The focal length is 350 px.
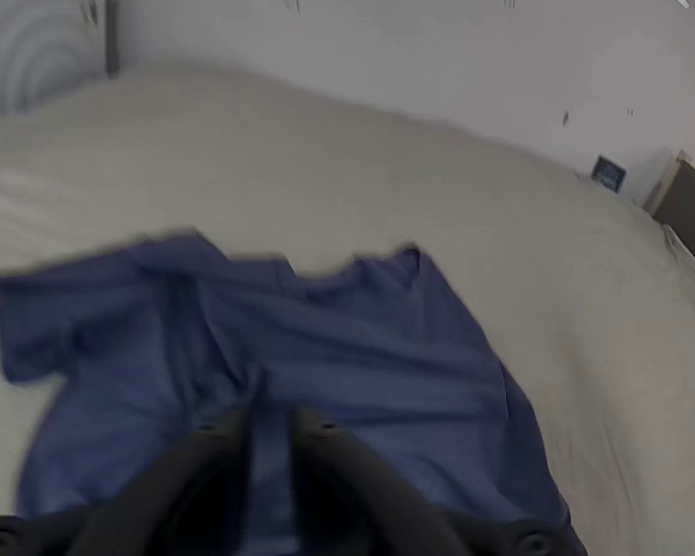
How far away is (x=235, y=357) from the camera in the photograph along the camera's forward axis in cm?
24.3

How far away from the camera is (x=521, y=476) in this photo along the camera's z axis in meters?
0.241

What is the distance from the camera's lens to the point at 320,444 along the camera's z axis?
0.273 ft

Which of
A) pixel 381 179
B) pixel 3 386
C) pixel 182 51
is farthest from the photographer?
pixel 182 51

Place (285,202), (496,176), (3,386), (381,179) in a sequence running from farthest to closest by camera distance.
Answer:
1. (496,176)
2. (381,179)
3. (285,202)
4. (3,386)

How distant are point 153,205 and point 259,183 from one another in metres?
0.144

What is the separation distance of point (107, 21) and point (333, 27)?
807 mm

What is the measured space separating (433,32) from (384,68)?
0.195m

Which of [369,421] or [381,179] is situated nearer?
[369,421]

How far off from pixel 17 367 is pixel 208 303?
6.39 inches

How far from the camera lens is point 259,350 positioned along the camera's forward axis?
256mm

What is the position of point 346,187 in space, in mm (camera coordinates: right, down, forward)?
(1, -128, 486)

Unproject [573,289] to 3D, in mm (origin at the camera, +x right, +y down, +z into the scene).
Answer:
(357, 22, 485)

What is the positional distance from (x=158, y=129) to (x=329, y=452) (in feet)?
1.886

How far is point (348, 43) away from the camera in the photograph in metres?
0.899

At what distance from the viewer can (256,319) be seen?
26.6 cm

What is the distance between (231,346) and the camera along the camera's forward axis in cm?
24.9

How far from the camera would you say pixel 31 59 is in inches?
18.68

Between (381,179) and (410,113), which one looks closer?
(381,179)

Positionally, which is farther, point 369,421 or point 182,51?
point 182,51

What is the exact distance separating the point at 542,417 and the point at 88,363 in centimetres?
40.3

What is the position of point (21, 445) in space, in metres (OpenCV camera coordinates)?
(-0.206, 0.120, 0.142)

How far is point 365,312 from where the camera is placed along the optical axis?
31.8cm
